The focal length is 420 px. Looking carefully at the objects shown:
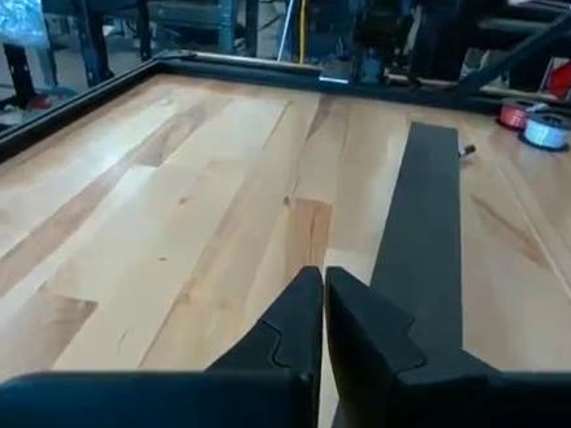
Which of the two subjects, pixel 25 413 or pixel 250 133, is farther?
pixel 250 133

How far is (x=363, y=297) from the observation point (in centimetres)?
8.5

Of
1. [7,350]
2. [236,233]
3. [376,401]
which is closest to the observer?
[376,401]

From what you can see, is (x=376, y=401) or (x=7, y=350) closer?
(x=376, y=401)

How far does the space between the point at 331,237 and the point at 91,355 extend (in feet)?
0.683

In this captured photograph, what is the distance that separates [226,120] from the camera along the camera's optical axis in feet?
1.948

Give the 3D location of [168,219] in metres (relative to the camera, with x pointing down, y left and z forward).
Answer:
(0.005, 0.107, 0.385)

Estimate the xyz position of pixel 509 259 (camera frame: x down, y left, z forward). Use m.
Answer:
(0.040, -0.195, 0.366)

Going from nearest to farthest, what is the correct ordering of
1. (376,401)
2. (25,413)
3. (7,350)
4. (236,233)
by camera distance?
(25,413), (376,401), (7,350), (236,233)

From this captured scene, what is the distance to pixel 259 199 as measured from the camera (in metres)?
0.419

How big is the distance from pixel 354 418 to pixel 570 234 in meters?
0.421

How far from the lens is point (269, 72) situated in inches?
30.11

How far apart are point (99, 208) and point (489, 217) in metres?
0.381

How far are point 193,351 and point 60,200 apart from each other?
0.224m

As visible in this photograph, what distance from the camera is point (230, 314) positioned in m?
0.303

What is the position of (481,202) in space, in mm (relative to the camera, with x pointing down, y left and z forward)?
(-13, -211, 450)

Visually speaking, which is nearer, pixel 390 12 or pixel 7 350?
pixel 7 350

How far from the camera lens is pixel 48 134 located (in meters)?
0.512

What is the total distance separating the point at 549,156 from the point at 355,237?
0.371m

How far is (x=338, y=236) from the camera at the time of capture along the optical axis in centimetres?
37.7

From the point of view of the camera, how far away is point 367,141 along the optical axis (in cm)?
56.8

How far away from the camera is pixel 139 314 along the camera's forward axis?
29.8 centimetres

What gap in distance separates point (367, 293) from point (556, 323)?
0.293 meters
